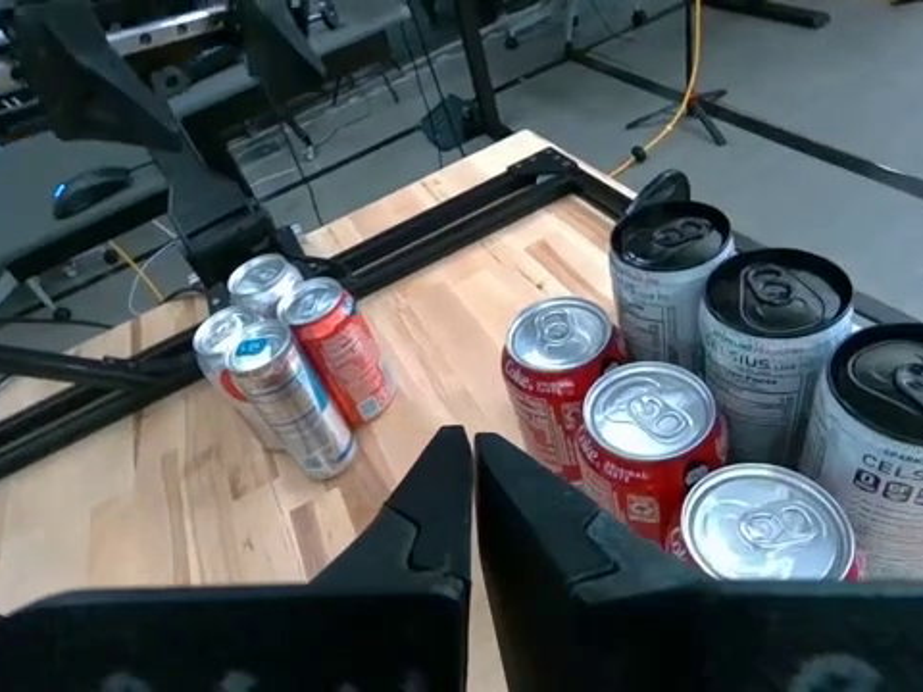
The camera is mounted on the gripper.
Prompt: Counting pixel columns from the left edge, does the red Coca-Cola can at pixel (560, 352) sit in a higher-numbered column than the silver can at pixel (274, 375)?
Response: Yes

Prompt: Wedging a spacer between the silver can at pixel (274, 375) and the red Coca-Cola can at pixel (560, 352), should it be placed just left or right of the silver can at pixel (274, 375) in the image?
Response: Right

